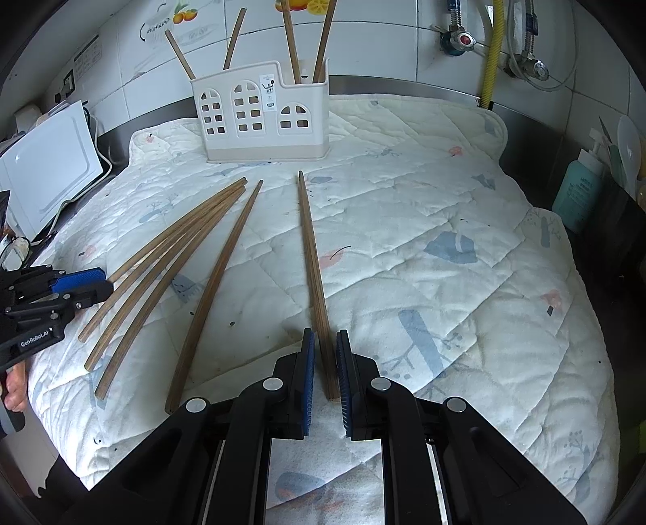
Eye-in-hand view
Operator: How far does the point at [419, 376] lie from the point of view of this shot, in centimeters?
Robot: 11.2 cm or so.
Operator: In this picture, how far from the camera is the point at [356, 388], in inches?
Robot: Somewhere near 2.9 in.
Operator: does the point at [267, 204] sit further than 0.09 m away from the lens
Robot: Yes.
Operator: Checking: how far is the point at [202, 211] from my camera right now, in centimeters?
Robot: 21.9 cm.
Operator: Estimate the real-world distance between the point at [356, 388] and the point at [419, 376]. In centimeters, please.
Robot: My estimate is 5.5 cm.
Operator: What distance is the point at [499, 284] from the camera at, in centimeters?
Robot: About 14.7 cm.
